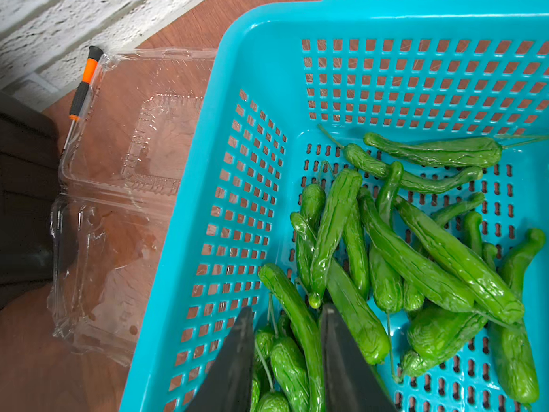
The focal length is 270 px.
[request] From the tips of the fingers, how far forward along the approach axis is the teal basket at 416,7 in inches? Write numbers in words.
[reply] four inches
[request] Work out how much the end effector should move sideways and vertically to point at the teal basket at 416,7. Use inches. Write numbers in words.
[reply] right three inches; up four inches
